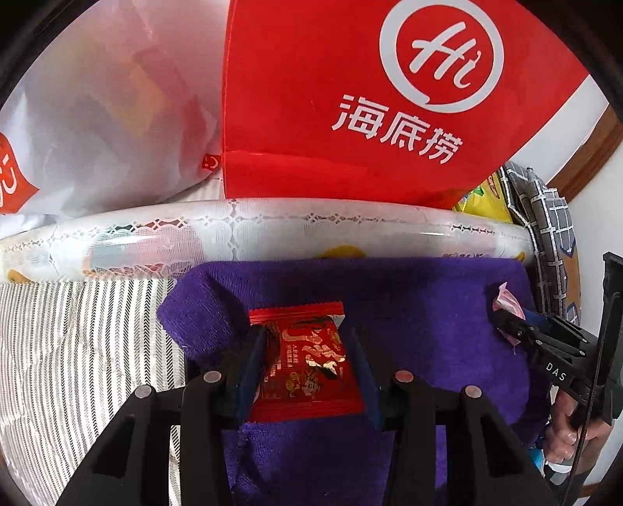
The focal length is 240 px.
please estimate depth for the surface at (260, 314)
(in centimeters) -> 12.0
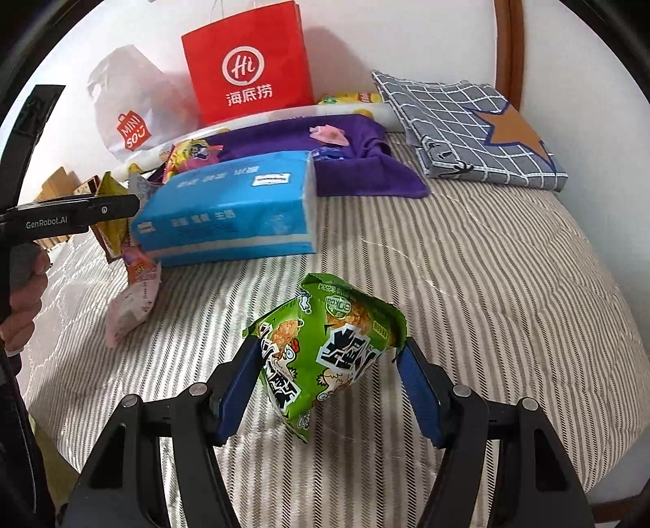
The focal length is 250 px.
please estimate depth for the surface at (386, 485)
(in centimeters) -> 9.1
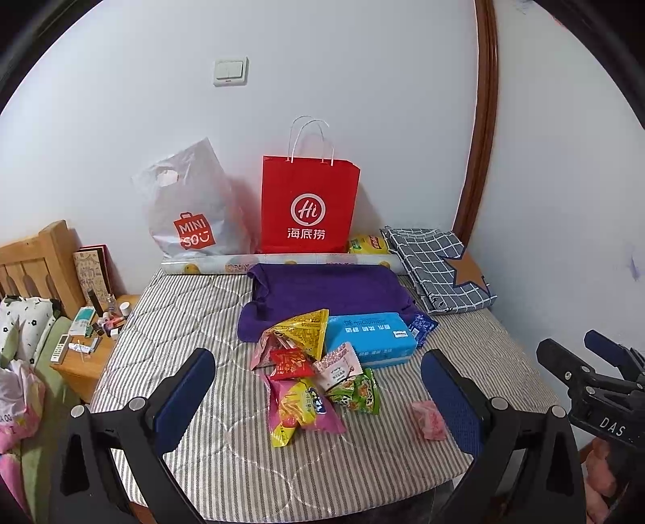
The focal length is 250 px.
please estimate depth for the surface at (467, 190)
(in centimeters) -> 72.9
